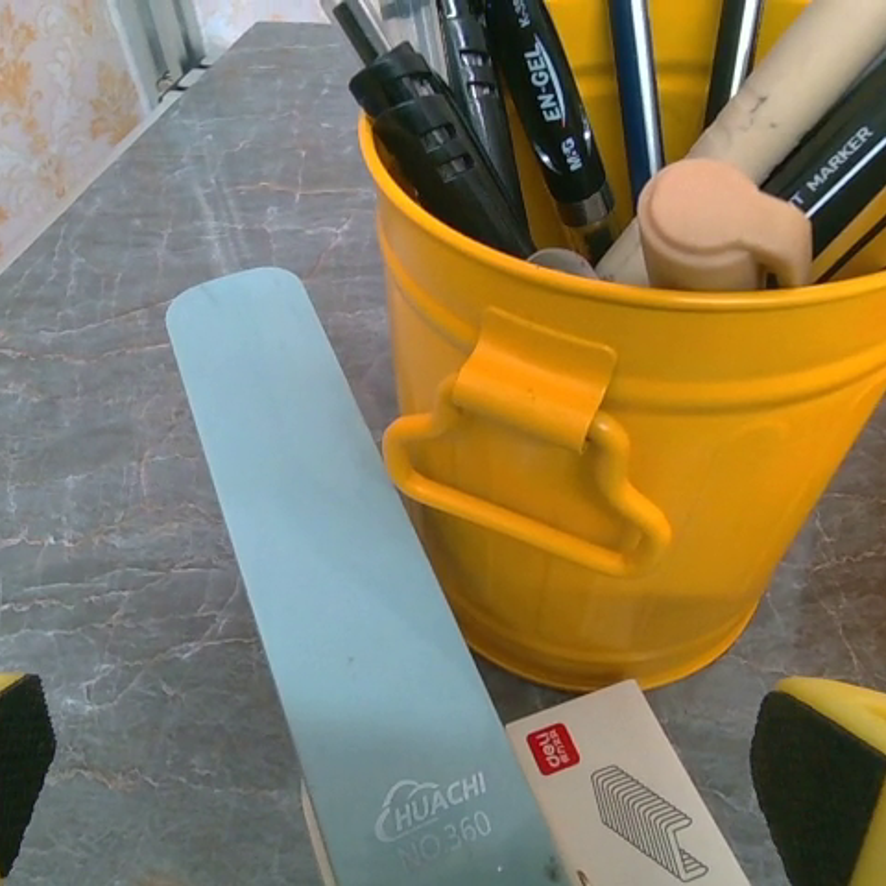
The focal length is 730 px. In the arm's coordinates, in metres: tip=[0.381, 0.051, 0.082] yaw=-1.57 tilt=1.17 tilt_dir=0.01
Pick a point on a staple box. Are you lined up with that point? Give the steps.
Staple box: at (615, 785)
Going straight down, the gripper lands at: (409, 765)
Error right in the image ≈ 0.038 m
Error up in the image ≈ 0.007 m, after correcting for the viewing angle (in raw pixels, the point is below the landing spot)
Image right, in the arm's axes = (cos(yaw), sin(yaw)) = (cos(-1.57), sin(-1.57)) = (0.001, -1.000)
Image up, in the arm's axes = (-sin(yaw), cos(yaw)) = (1.000, 0.001)
Move = error right * image right + error up * image up = 0.038 * (0.001, -1.000) + 0.007 * (1.000, 0.001) = (0.007, -0.038) m
Goal = tip + move = (0.381, 0.051) + (0.007, -0.038) = (0.388, 0.013) m
Distance to move = sqrt(0.007^2 + (-0.038)^2) = 0.039 m
Lined up (within 0.02 m)? 0.039 >= 0.02, so no
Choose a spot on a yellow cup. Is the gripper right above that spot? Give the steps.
Yellow cup: at (643, 460)
Going straight down, the gripper lands at: (409, 765)
Error right in the image ≈ 0.034 m
Error up in the image ≈ 0.029 m
Image right, in the arm's axes = (cos(yaw), sin(yaw)) = (cos(-1.57), sin(-1.57)) = (0.001, -1.000)
Image up, in the arm's axes = (-sin(yaw), cos(yaw)) = (1.000, 0.001)
Move = error right * image right + error up * image up = 0.034 * (0.001, -1.000) + 0.029 * (1.000, 0.001) = (0.029, -0.034) m
Goal = tip + move = (0.381, 0.051) + (0.029, -0.034) = (0.410, 0.017) m
Distance to move = sqrt(0.029^2 + (-0.034)^2) = 0.045 m
Lined up (within 0.02 m)? 0.045 >= 0.02, so no
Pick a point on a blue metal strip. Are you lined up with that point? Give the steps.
Blue metal strip: at (329, 610)
Going straight down, the gripper lands at: (409, 765)
Error right in the image ≈ -0.013 m
Error up in the image ≈ 0.024 m
Image right, in the arm's axes = (cos(yaw), sin(yaw)) = (cos(-1.57), sin(-1.57)) = (0.001, -1.000)
Image up, in the arm's axes = (-sin(yaw), cos(yaw)) = (1.000, 0.001)
Move = error right * image right + error up * image up = -0.013 * (0.001, -1.000) + 0.024 * (1.000, 0.001) = (0.024, 0.013) m
Goal = tip + move = (0.381, 0.051) + (0.024, 0.013) = (0.405, 0.064) m
Distance to move = sqrt(0.024^2 + 0.013^2) = 0.027 m
Lined up (within 0.02 m)? 0.027 >= 0.02, so no
